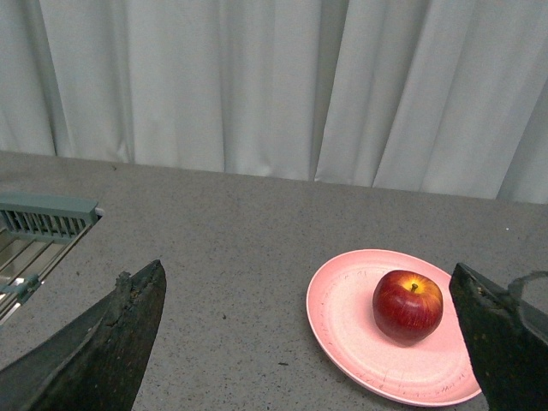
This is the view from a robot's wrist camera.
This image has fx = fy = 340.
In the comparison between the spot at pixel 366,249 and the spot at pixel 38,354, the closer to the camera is the spot at pixel 38,354.
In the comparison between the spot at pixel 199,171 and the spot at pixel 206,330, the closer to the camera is the spot at pixel 206,330.
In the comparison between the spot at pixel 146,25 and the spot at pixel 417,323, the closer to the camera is the spot at pixel 417,323.
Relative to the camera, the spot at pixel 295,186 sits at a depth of 72 cm.
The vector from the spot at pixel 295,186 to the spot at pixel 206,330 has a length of 39 cm.
